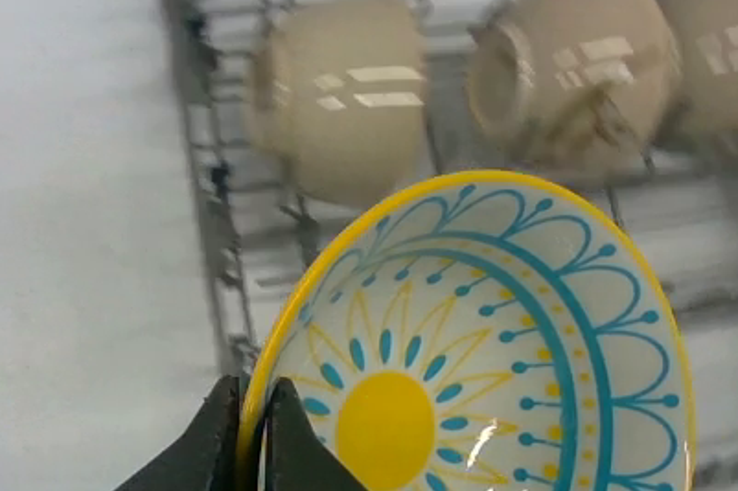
The beige bowl located at (335, 78) — how wide is it in reality?

9.4 centimetres wide.

What's the distance from my viewpoint to the beige bowl located at (335, 78)?

Estimated at 34.0 centimetres.

